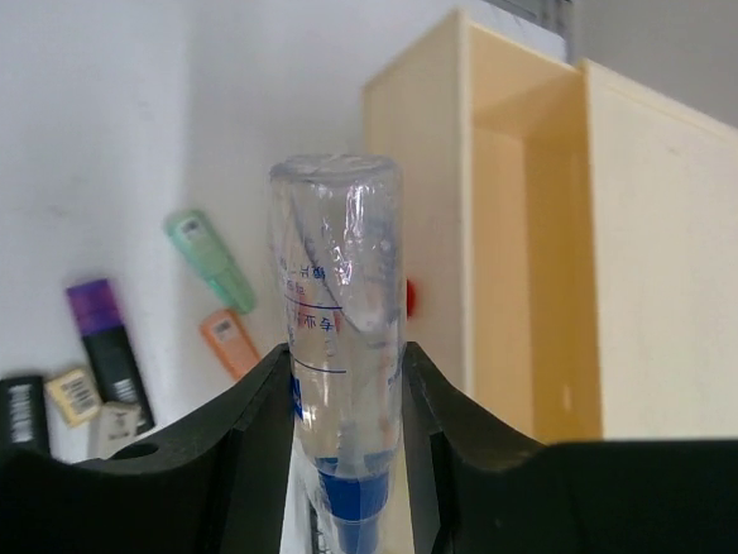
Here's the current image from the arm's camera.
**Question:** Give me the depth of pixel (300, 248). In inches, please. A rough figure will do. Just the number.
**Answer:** 4

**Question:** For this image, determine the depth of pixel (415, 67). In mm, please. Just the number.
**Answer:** 222

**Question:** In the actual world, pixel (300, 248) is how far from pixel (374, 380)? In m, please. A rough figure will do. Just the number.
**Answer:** 0.04

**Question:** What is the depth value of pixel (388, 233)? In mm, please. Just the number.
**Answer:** 120

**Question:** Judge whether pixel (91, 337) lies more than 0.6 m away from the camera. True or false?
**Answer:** false

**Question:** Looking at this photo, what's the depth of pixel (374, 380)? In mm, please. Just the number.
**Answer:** 126

